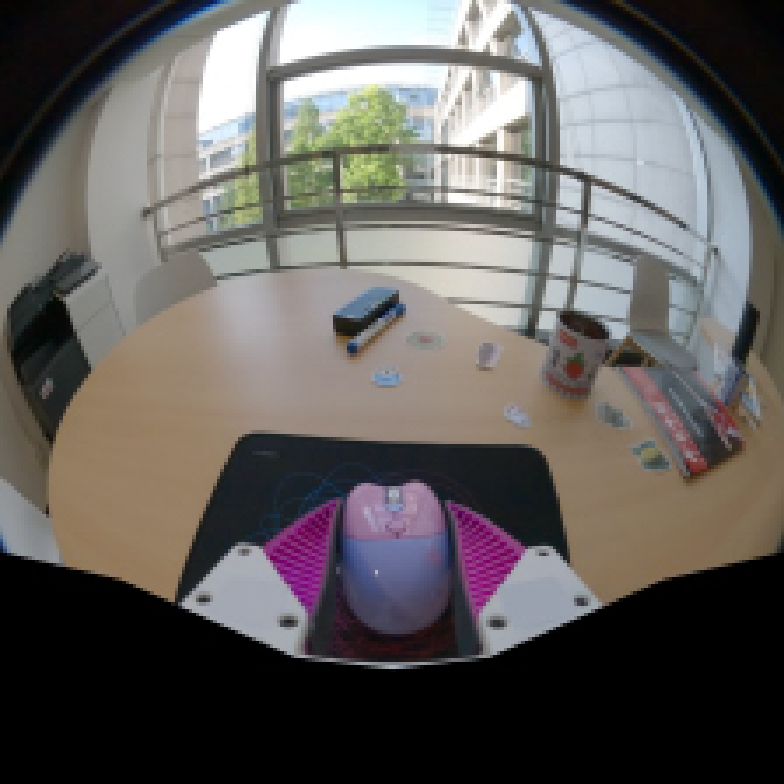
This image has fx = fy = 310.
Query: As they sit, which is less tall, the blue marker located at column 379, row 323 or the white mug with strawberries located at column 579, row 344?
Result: The blue marker.
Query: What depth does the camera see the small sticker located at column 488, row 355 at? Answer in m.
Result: 0.40 m.
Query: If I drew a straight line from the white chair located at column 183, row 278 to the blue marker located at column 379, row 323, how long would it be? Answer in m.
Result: 0.95 m.
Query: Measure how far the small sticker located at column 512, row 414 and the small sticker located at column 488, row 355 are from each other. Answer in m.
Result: 0.11 m.
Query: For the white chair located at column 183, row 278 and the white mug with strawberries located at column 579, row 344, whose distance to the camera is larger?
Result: The white chair.
